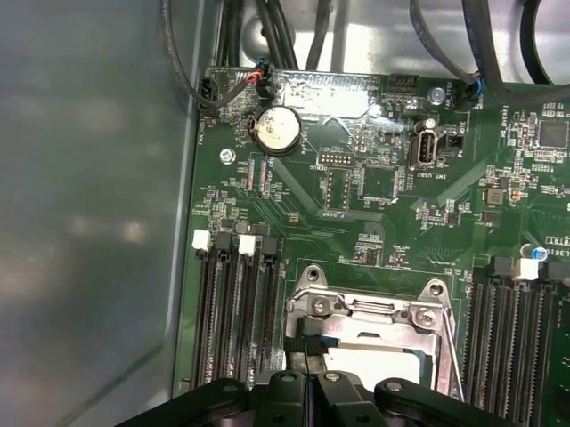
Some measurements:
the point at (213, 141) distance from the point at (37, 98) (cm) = 9.5
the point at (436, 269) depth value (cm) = 16.1
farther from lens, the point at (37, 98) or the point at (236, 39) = point at (236, 39)
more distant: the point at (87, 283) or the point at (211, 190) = point at (211, 190)
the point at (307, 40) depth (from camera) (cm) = 18.4
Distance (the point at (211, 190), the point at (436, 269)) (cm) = 11.2
